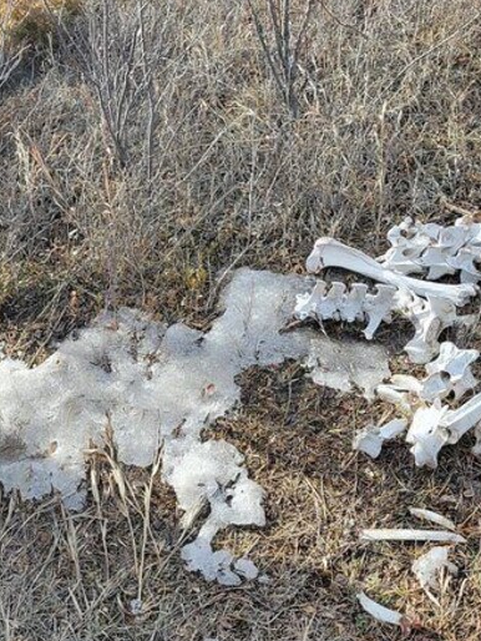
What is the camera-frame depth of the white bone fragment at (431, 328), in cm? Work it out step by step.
Opposite edges: (426, 297), (426, 363)
Actual size across the line of sight ≈ 18.7 cm
Apparent size = 363 - 297 = 66 px
Focal length ≈ 810 px
Depth = focal length * actual size / apparent size = 810 * 18.7 / 66 = 229.5 cm
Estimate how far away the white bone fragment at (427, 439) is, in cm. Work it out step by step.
Opposite edges: (438, 402), (417, 466)
Actual size across the line of sight ≈ 17.0 cm
Apparent size = sqrt((438 - 417)^2 + (466 - 402)^2) = 67 px
Depth = focal length * actual size / apparent size = 810 * 17.0 / 67 = 205.5 cm
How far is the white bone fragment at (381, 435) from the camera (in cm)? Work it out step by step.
Opposite edges: (364, 454), (403, 417)
Actual size across the line of sight ≈ 14.1 cm
Apparent size = sqrt((403 - 364)^2 + (454 - 417)^2) = 54 px
Depth = focal length * actual size / apparent size = 810 * 14.1 / 54 = 211.5 cm
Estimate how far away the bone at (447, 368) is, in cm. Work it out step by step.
Opposite edges: (453, 343), (453, 399)
Actual size across the line of sight ≈ 14.6 cm
Apparent size = 399 - 343 = 56 px
Depth = focal length * actual size / apparent size = 810 * 14.6 / 56 = 211.2 cm
